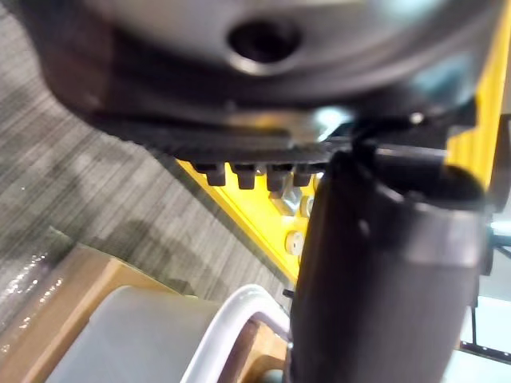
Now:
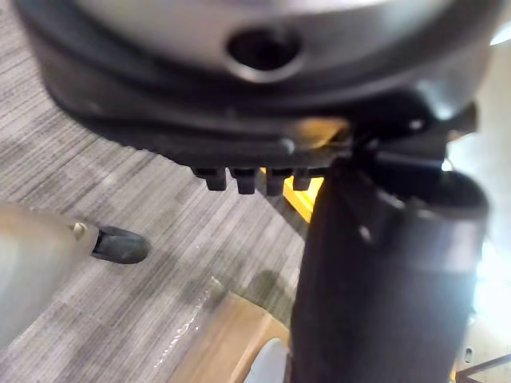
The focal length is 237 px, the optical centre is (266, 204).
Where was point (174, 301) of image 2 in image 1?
out of view
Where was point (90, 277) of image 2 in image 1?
out of view
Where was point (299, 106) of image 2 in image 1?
moved
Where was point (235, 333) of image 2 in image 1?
[73, 286]
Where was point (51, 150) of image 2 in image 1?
out of view
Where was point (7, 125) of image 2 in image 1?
out of view
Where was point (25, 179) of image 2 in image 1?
out of view
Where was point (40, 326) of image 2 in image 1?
out of view
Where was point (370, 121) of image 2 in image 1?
on the gripper
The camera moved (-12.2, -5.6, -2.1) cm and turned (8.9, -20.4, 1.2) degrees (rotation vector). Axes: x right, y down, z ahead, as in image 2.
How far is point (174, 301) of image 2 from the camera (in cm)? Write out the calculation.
Same point in image 1: out of view, so can't triangulate
Estimated depth: about 65.2 cm
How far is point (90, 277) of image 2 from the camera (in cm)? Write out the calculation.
Same point in image 1: out of view, so can't triangulate
Estimated depth: about 54.8 cm
